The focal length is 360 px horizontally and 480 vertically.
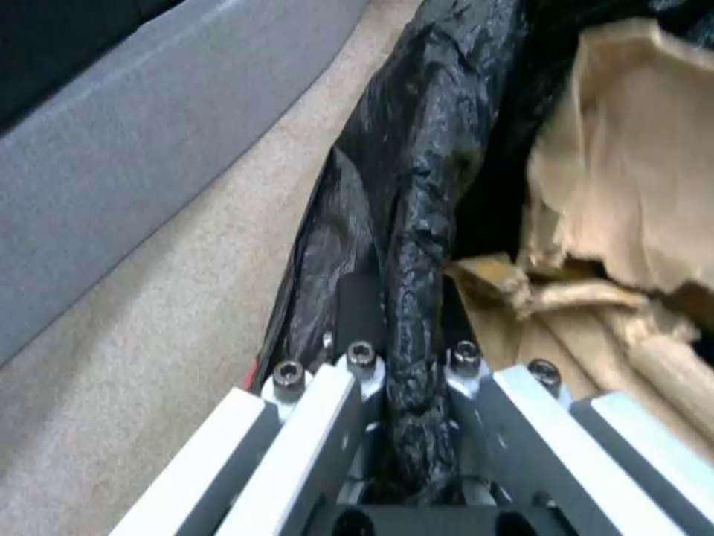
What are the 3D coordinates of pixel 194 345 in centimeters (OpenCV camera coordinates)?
(-19.4, 7.1, 43.4)

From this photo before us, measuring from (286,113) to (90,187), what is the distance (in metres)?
0.33

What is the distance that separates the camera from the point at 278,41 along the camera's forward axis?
0.58 m

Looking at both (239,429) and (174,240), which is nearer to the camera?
(239,429)

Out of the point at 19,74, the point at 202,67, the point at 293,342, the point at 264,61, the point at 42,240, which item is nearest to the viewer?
the point at 293,342

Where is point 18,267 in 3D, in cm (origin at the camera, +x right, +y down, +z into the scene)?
(-36.6, 0.1, 38.9)

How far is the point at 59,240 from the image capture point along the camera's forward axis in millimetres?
413

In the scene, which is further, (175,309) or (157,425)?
(175,309)

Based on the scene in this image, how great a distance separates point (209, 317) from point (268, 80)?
307 mm

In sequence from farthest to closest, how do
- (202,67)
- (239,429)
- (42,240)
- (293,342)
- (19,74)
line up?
(202,67), (42,240), (19,74), (293,342), (239,429)

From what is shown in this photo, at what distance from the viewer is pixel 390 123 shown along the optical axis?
12.9cm

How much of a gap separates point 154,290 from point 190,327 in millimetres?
73

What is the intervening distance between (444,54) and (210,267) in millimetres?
440

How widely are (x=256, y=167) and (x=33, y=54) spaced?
285 mm

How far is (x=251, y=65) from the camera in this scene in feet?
1.80

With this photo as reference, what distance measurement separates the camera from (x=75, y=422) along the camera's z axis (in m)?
0.39

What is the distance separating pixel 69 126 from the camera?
0.38 metres

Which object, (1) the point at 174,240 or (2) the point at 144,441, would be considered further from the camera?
(1) the point at 174,240

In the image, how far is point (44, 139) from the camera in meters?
0.37

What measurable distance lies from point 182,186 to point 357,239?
0.47m

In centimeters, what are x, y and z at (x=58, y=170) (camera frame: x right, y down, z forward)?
(-32.2, -7.8, 38.8)

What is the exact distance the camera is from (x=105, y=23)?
394mm

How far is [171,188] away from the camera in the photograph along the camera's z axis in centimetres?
51.0
